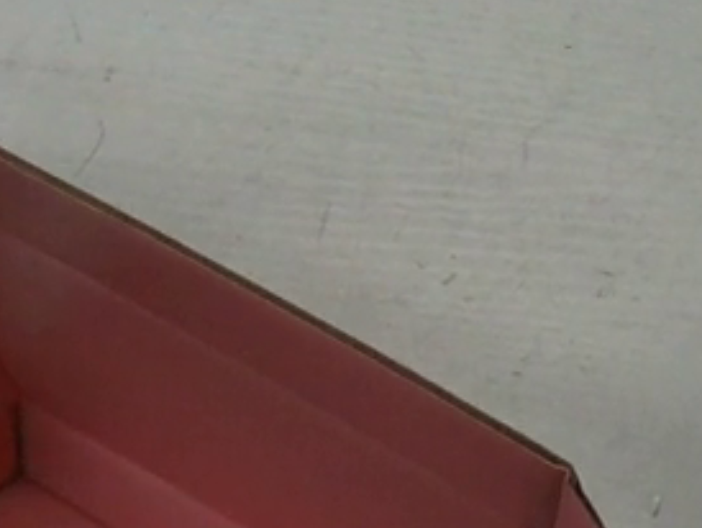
### Say how far point (685,524) is from point (452,178). (in cm) Use a full sentence.
Measured point to point, point (685,524) and point (452,178) are 10.0cm apart.

### Next: point (277,239) or point (685,524), which is closer to the camera? Use a full sentence.
Comparing point (277,239) with point (685,524), the nearer to the camera is point (685,524).

### Could you estimate how far point (485,75) is from the camera, in cm? Use a full sentence.
From the look of it, point (485,75) is 26.2cm from the camera.

### Is point (636,214) nearer to the point the photo was taken from than point (1,1)?
yep

### Depth to point (398,311), please. (in cm) Use a full sentence.
Point (398,311) appears at a camera distance of 23.6cm.

### What's the as-the-crow-flies distance from point (277,239) to point (485,75), in cm? Use a full sentence.
The distance of point (277,239) from point (485,75) is about 6.9cm.

### Point (452,178) — depth, in cm? Use a full sentence.
The distance from the camera to point (452,178) is 24.9cm.

